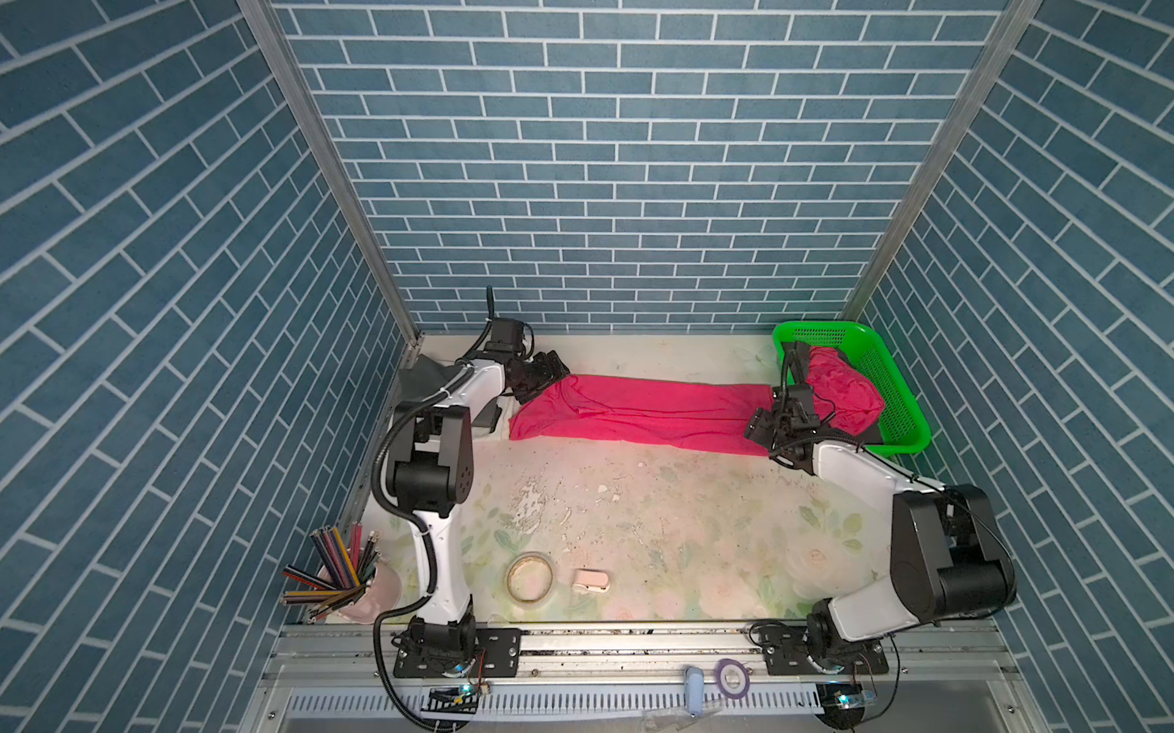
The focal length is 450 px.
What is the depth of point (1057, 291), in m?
0.67
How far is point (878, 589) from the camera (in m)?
0.56
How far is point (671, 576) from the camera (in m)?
0.84
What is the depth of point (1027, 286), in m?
0.72
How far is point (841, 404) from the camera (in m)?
0.99
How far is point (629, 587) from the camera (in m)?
0.82
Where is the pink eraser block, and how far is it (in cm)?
(585, 577), 80.7 cm
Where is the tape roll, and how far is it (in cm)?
(530, 577), 83.5 cm
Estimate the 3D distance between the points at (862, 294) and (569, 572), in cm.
96.5
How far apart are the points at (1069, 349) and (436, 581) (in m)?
0.96
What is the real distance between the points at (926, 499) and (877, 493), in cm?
7.0
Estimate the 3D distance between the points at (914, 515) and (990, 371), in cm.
49.9
